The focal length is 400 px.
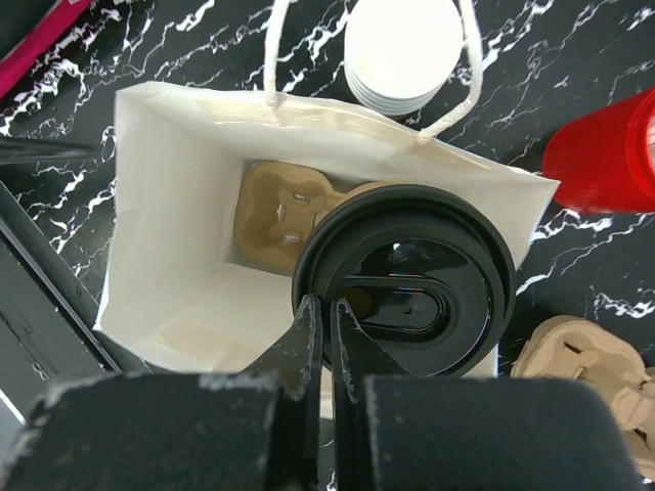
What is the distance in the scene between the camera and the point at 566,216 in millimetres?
440

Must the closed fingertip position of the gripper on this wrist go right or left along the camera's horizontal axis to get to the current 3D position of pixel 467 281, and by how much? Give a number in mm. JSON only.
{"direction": "right", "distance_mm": 52}

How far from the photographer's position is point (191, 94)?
19.1cm

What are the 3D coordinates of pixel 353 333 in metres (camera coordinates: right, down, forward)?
(0.006, 0.022, 0.103)

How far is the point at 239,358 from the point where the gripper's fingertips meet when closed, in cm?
10.6

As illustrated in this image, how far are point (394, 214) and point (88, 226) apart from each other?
446mm

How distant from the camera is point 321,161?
35.0 cm

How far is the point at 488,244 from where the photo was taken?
0.500 ft

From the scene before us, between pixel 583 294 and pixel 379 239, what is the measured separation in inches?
16.04

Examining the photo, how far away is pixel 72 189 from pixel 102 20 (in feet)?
0.637

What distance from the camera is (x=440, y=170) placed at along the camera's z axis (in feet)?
0.743

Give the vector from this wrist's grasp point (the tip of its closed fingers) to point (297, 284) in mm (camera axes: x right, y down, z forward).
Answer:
(-12, -6, 7)

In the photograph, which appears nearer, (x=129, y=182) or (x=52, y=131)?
(x=129, y=182)

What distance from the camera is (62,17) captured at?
427 millimetres

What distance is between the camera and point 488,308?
0.493 ft

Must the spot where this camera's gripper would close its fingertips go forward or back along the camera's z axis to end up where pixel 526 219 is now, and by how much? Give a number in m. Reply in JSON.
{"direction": "forward", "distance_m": 0.039}

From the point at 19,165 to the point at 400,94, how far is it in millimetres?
449

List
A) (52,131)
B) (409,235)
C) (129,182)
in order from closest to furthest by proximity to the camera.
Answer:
(409,235) → (129,182) → (52,131)

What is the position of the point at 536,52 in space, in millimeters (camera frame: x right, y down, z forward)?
(221, -213, 428)

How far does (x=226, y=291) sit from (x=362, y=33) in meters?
0.229

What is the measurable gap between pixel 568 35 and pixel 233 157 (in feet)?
1.238

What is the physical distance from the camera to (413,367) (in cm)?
15.6

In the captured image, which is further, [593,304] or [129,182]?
[593,304]

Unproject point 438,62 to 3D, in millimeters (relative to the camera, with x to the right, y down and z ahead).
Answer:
(80, -140, 299)

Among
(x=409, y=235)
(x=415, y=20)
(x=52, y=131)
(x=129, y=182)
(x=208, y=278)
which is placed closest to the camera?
(x=409, y=235)

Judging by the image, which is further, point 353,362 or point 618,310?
point 618,310

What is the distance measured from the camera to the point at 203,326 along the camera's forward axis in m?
0.253
